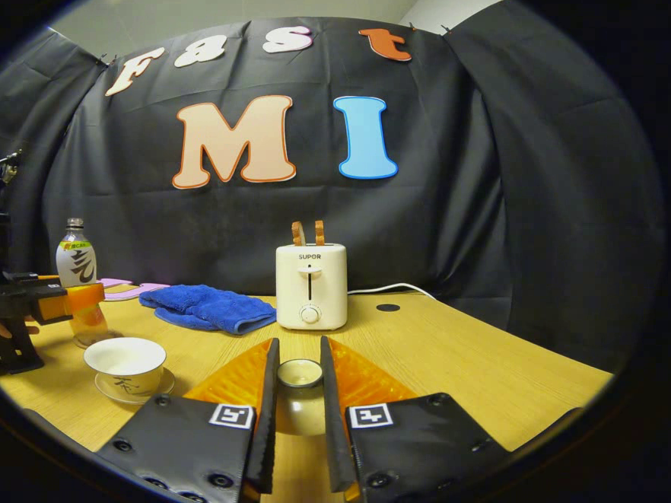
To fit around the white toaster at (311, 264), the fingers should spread 12 cm.
